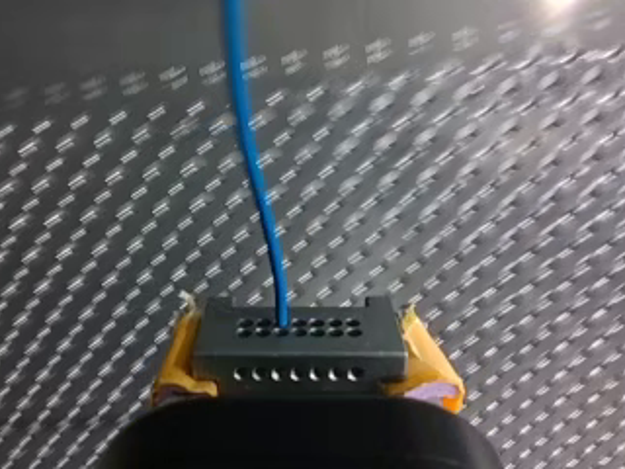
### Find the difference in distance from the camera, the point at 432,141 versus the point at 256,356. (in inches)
7

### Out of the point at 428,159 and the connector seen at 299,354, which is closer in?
connector seen at 299,354

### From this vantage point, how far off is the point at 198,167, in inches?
12

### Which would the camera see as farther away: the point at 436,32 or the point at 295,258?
point at 295,258

